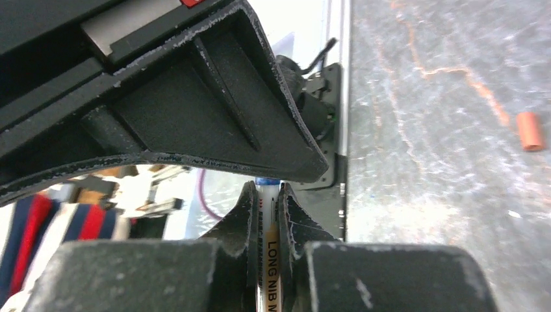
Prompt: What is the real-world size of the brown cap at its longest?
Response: around 32 millimetres

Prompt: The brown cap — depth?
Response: 220 millimetres from the camera.

